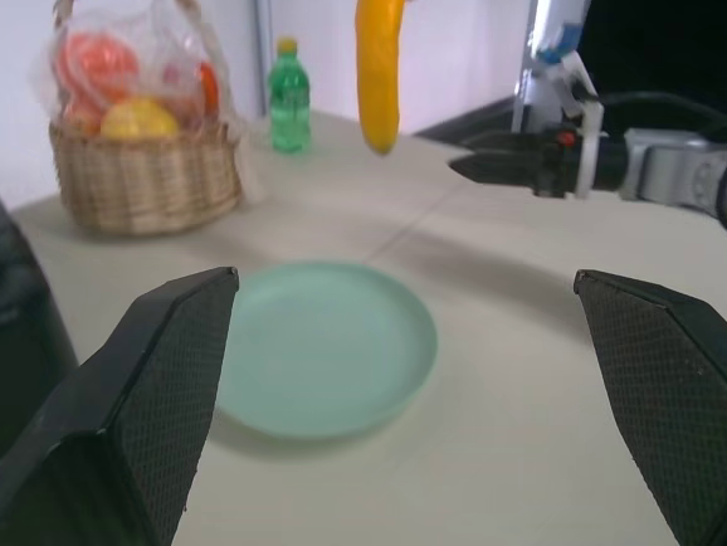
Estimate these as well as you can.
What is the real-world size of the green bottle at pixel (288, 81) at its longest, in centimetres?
15.6 cm
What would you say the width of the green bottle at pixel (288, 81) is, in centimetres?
5.3 cm
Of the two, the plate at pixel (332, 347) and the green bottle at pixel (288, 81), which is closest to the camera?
the plate
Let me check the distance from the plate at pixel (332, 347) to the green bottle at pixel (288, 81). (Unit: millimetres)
425 mm
